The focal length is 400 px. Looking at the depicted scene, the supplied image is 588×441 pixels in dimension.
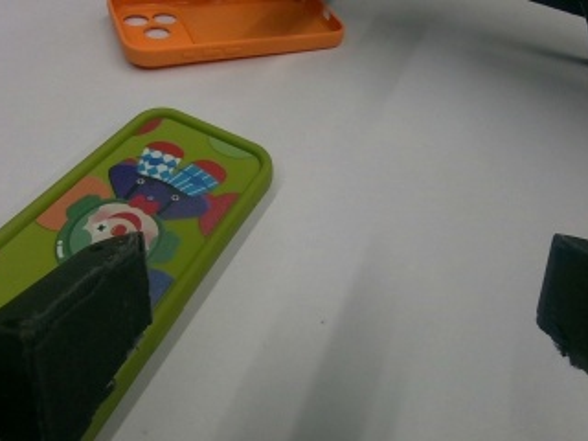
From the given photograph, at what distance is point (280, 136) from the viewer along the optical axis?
0.23 metres

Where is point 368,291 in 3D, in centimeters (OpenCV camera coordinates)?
(3.2, 3.1, 17.3)

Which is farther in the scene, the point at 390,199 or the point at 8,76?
the point at 8,76

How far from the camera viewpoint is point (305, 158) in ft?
0.71

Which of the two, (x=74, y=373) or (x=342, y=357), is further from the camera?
(x=342, y=357)

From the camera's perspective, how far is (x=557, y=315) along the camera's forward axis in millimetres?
79

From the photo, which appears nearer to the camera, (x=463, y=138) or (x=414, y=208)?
(x=414, y=208)

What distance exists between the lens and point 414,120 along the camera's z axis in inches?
9.81

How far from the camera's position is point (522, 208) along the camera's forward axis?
0.21m

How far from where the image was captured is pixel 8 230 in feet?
0.51

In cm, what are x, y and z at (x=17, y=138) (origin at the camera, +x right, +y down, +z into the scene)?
(-13.7, -4.1, 20.1)

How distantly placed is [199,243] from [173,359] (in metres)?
0.04

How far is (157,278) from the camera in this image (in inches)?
6.02

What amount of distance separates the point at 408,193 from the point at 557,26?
29.3cm

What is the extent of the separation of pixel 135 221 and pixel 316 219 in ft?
0.27

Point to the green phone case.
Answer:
(92, 239)

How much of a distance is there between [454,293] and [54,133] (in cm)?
21.2

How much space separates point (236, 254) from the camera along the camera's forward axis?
17.6 cm
